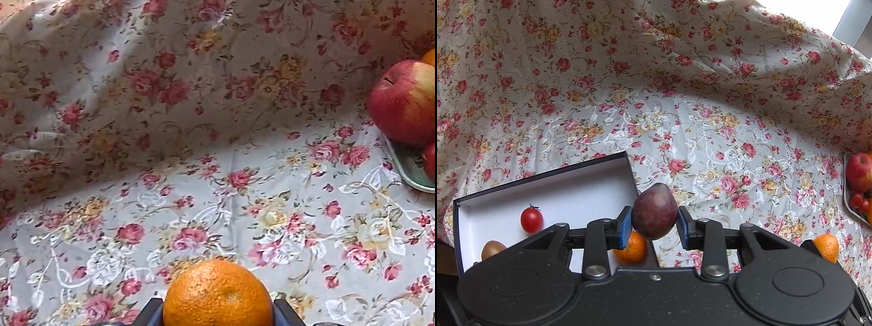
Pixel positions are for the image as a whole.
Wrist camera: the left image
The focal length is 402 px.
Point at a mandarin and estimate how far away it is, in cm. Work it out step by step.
Location: (218, 314)
Endpoints: (163, 315), (271, 315)
Apparent size = 271 − 163 = 108 px
Real size ≈ 3.4 cm
Distance from the camera = focal length × real size ÷ apparent size = 402 × 3.4 ÷ 108 = 12.7 cm
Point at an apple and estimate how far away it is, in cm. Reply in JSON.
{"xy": [414, 110], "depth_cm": 28.0}
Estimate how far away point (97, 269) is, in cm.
31.9
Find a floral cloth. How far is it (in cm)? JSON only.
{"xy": [156, 126], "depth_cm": 39.4}
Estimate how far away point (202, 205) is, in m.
0.34
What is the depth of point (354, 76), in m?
0.37
